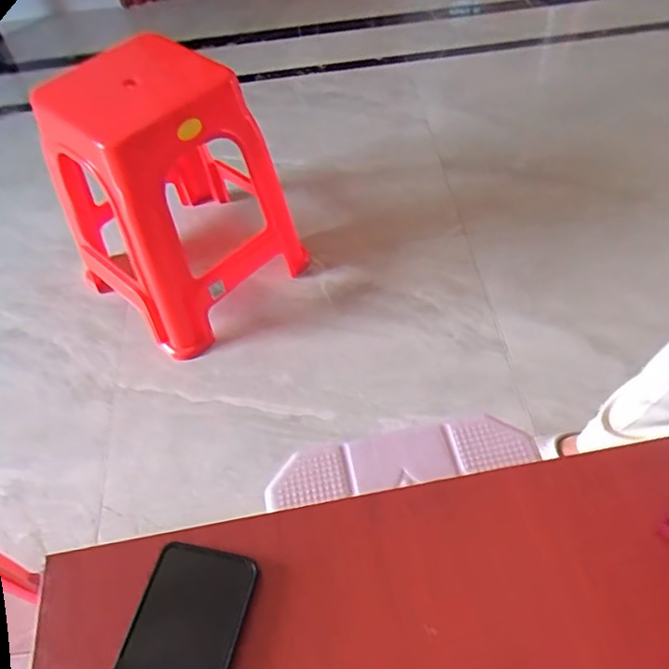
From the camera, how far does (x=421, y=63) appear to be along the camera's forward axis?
1.904 meters

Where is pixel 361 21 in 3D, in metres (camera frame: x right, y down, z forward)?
(0.092, -1.047, 2.094)

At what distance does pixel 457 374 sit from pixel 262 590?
0.835 metres

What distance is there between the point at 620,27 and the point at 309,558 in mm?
2276

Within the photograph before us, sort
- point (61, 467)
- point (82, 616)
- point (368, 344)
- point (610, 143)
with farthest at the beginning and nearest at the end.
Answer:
point (610, 143)
point (368, 344)
point (61, 467)
point (82, 616)

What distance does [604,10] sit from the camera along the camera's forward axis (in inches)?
84.23

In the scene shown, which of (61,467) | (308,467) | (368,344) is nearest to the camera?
(308,467)

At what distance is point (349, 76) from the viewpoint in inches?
75.98

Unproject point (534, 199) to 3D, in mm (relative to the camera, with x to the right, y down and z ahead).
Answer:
(485, -327, 1517)

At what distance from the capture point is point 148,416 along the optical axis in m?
1.191

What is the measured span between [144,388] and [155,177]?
416 millimetres

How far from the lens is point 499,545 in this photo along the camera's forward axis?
48.0 centimetres

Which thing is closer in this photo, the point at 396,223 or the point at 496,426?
the point at 496,426

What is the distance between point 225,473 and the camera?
1144 millimetres

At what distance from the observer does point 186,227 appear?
162.1cm

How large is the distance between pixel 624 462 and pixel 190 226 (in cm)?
131.8

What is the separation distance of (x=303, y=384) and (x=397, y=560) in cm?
77.3

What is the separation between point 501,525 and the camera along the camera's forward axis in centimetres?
48.7

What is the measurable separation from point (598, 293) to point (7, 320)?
1.273 m

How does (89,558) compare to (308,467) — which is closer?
(89,558)

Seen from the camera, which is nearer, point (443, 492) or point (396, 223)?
point (443, 492)

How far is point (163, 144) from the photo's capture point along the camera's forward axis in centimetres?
102.5

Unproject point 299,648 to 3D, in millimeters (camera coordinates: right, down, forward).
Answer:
(-25, 222, 443)
